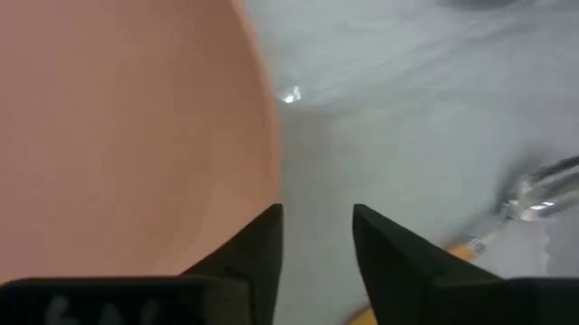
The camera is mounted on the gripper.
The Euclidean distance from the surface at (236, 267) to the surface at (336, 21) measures 12.7 centimetres.
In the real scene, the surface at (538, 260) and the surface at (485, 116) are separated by 15.7 centimetres, point to point.
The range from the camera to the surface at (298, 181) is 15.9 centimetres.
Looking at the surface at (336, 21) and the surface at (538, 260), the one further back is the surface at (538, 260).
